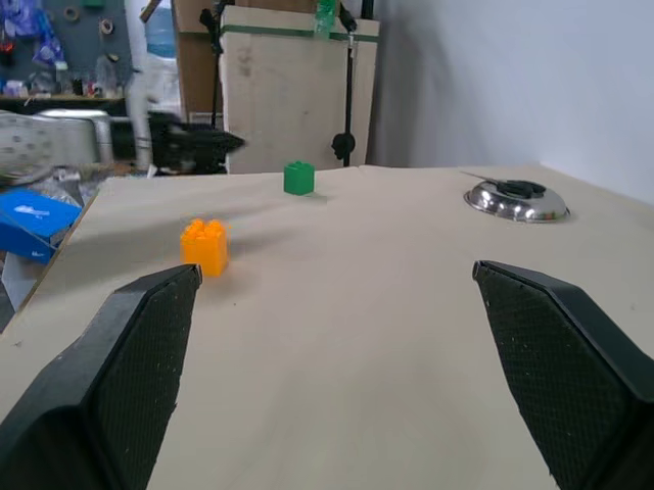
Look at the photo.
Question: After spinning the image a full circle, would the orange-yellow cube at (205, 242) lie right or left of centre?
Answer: left

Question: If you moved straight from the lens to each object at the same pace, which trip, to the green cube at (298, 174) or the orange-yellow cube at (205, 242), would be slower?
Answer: the green cube

